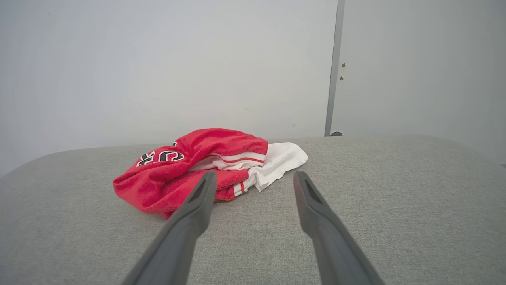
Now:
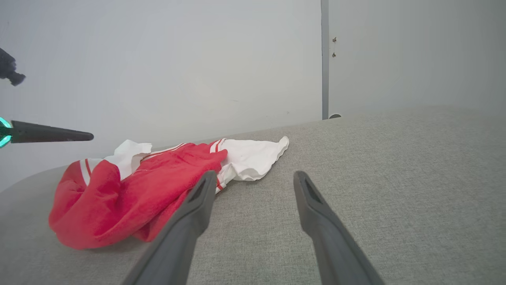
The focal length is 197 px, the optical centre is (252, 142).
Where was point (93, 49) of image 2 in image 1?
[125, 48]
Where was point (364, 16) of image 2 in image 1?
[373, 47]
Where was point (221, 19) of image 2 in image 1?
[244, 35]
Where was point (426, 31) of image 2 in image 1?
[428, 66]
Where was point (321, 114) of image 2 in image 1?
[324, 130]
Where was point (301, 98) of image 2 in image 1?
[306, 114]
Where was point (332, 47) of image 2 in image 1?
[341, 71]
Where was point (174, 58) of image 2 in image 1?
[197, 65]
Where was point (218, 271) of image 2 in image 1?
[227, 248]
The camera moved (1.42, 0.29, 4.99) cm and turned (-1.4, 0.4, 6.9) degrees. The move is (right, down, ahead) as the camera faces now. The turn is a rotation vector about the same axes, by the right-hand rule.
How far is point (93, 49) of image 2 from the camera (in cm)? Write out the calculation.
In image 1: (125, 48)
Lens distortion: too large to triangulate
Depth by eye: about 49.9 cm
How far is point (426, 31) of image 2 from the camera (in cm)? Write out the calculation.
In image 1: (428, 66)
Lens distortion: too large to triangulate
Depth by eye: about 51.2 cm
